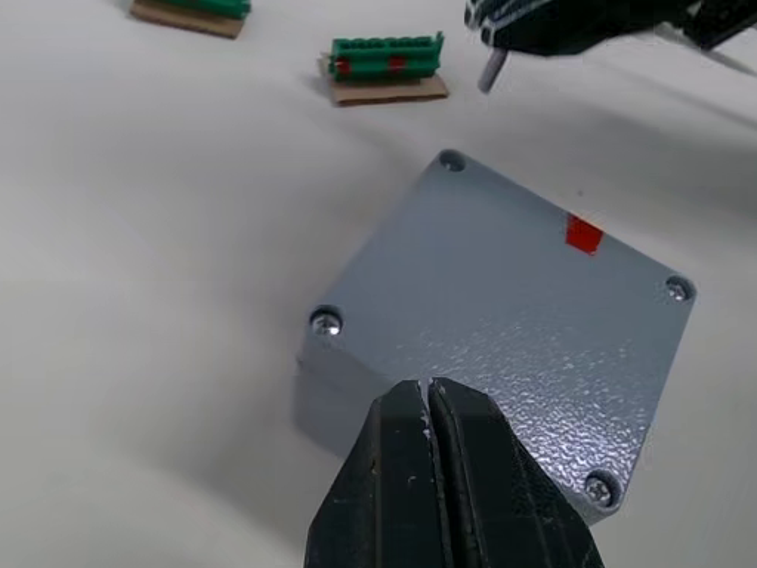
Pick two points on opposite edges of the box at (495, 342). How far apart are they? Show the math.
True size ≈ 7.1 cm
Edge pixels: (335, 280), (657, 406)
Size in pixels = √((657 − 335)² + (406 − 280)²) = 346 px
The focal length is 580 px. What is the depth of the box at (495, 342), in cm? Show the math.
Distance = focal length × true size ÷ size in pixels = 580 × 7.1 ÷ 346 = 11.9 cm
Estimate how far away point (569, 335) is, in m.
0.124
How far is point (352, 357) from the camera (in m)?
0.109
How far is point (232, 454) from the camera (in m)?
0.135
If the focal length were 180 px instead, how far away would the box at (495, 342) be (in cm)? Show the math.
Distance = focal length × true size ÷ size in pixels = 180 × 7.1 ÷ 346 = 3.7 cm
